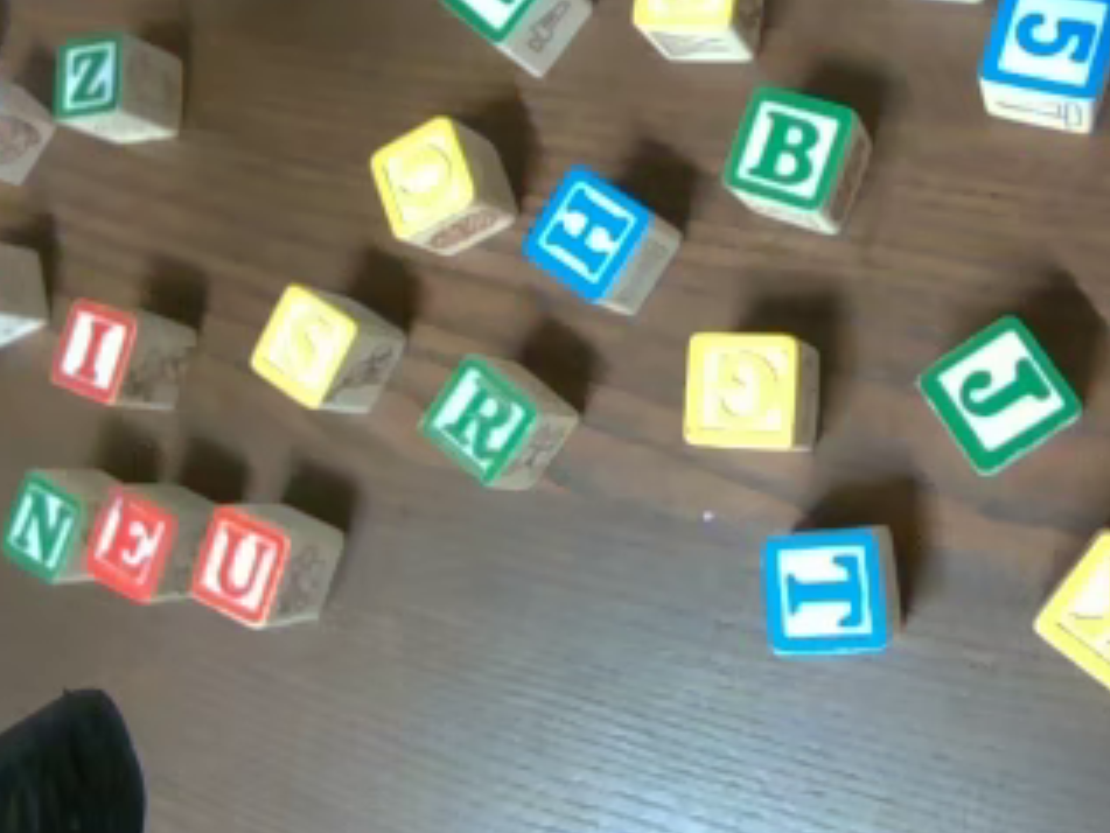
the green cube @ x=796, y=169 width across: 3.6 cm
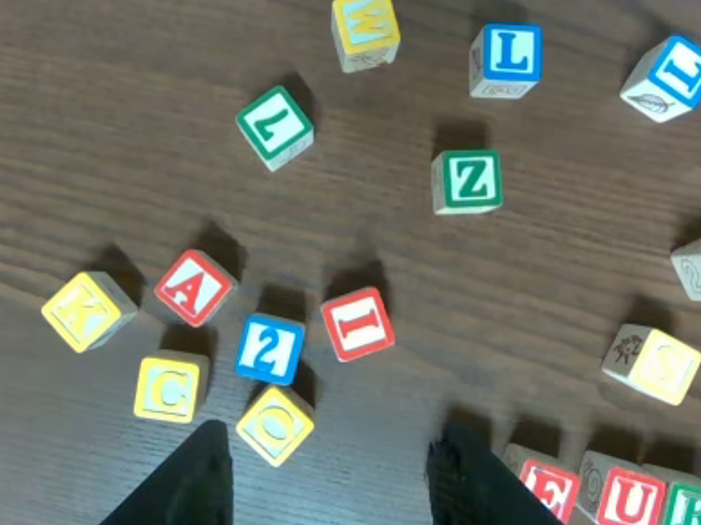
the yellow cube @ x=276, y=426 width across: 3.1 cm
